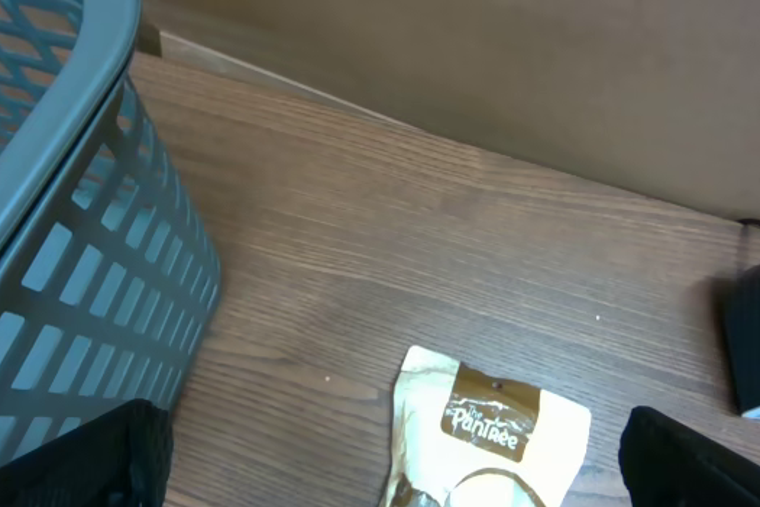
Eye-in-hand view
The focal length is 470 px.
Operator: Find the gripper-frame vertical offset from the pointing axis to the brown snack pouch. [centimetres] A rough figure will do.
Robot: down: 21
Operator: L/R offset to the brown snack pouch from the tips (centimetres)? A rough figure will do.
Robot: right: 7
